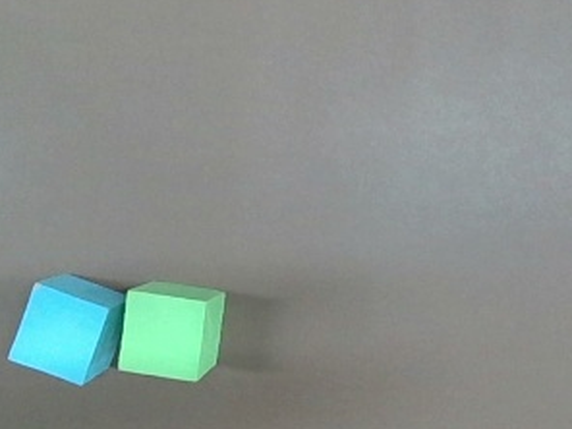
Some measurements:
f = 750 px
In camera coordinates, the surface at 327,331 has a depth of 61.0 centimetres.
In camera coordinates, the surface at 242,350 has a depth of 61.9 centimetres.
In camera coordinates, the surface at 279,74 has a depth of 61.0 centimetres.
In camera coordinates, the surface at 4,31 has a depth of 63.6 centimetres.
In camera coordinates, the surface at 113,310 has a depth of 57.5 centimetres.
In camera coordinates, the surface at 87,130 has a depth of 63.0 centimetres.
